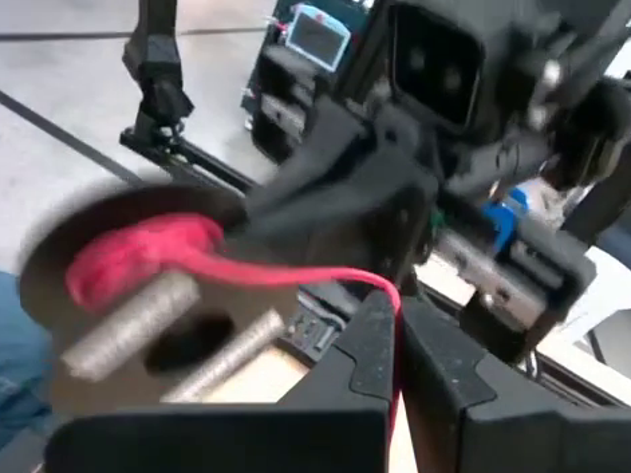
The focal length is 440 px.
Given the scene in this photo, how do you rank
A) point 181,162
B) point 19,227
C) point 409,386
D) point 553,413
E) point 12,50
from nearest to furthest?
point 553,413 → point 409,386 → point 181,162 → point 19,227 → point 12,50

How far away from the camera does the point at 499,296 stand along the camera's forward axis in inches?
6.12

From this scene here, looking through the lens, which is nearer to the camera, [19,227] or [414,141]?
[414,141]

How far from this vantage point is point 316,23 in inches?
83.55

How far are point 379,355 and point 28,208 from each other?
1.726 meters

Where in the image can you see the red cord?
(355, 275)

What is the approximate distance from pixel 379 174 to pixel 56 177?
5.920 feet

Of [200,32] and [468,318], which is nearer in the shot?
[468,318]

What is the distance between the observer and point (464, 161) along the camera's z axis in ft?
0.561

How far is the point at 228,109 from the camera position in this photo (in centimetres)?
264.7

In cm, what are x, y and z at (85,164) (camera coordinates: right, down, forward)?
(-90.1, -28.5, 178.8)

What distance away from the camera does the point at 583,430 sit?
0.033 m

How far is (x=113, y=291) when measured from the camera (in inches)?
4.33

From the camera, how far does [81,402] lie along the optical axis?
115mm

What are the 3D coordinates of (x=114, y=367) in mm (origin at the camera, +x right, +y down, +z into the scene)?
(-50, 33, 112)

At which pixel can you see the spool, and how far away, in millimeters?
(126, 256), 112 millimeters

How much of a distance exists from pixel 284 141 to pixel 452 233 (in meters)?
0.108

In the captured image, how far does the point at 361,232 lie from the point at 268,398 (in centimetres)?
33.4

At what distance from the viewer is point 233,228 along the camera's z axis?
0.142 m
